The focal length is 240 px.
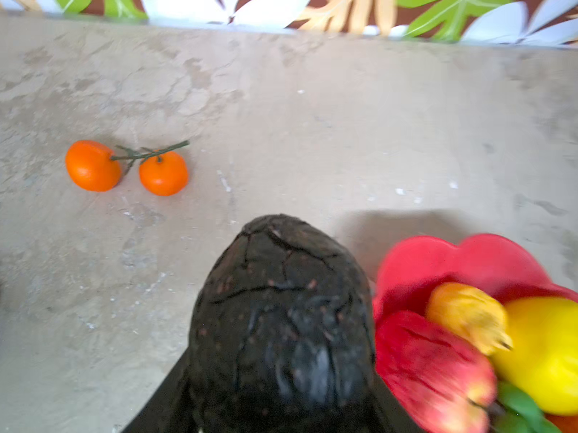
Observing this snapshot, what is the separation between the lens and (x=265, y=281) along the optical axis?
0.198 feet

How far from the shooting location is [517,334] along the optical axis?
204mm

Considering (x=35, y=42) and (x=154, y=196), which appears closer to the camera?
(x=154, y=196)

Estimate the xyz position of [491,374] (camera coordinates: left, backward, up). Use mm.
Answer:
(-130, -169, -96)

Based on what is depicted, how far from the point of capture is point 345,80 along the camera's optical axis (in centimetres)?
33.0

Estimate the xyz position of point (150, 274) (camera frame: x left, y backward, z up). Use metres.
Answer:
(0.124, -0.208, -0.048)

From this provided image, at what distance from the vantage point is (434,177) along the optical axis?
0.303m

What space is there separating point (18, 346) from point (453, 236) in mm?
408

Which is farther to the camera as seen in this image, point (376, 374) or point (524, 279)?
point (524, 279)

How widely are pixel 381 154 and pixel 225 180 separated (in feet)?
0.609

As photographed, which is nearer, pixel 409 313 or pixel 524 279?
pixel 409 313

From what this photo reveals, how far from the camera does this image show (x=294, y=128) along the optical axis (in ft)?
0.945

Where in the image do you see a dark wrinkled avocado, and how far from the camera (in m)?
(283, 318), 0.057 m

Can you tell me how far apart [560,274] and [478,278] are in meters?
0.133

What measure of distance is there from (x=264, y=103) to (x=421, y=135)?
202 mm

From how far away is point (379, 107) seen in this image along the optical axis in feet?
1.066

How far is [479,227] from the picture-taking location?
29.1cm

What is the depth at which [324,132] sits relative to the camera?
0.294 m
